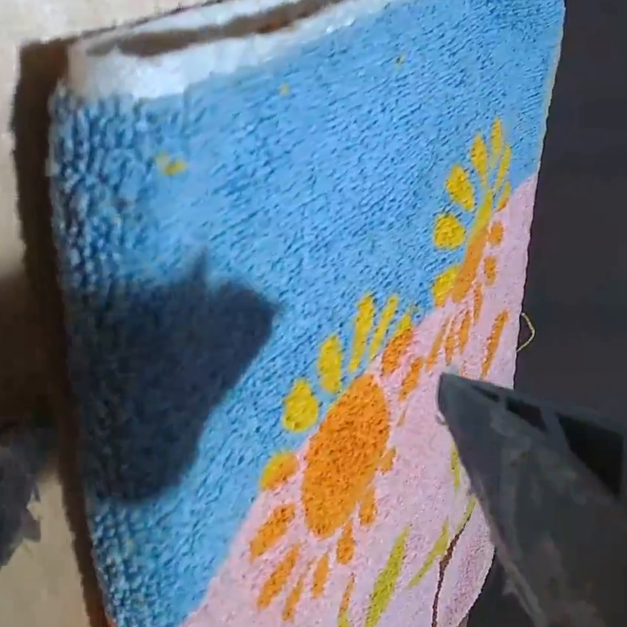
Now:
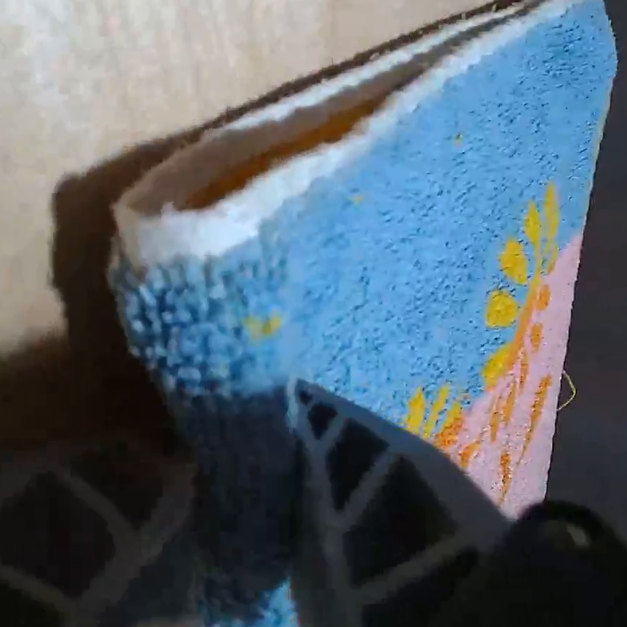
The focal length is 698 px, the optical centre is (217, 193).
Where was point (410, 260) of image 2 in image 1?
[354, 168]
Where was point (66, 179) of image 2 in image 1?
[33, 42]
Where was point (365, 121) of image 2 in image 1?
[299, 22]
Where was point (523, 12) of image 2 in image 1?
out of view
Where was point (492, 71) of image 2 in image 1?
[434, 3]
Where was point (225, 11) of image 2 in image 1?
out of view
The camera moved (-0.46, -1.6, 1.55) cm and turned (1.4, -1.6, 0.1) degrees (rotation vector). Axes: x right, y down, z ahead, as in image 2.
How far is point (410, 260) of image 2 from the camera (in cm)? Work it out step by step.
In image 1: (354, 168)
Lens distortion: small
With the camera's turn undone = (354, 168) rotated by (-1.4, 1.6, -0.1) degrees = (374, 185)
Parallax in y = 185 - 260 = -75 px
Pixels from centre = 185 - 193 = -8 px
Depth = (focal length · move down - pixels from centre · move ahead) / parallax = (698 · (-1.6) - (-8) · 1.55) / (-75) = (-1116.8 - (-12.4)) / (-75) = -1104.4 / (-75) = 14.7 cm
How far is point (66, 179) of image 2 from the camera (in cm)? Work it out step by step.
In image 1: (33, 42)
Lens distortion: small
With the camera's turn undone = (33, 42) rotated by (-1.4, 1.6, -0.1) degrees = (54, 61)
Parallax in y = 61 - 179 = -118 px
Pixels from centre = 61 - 193 = -132 px
Depth = (focal length · move down - pixels from centre · move ahead) / parallax = (698 · (-1.6) - (-132) · 1.55) / (-118) = (-1116.8 - (-204.6)) / (-118) = -912.2 / (-118) = 7.7 cm
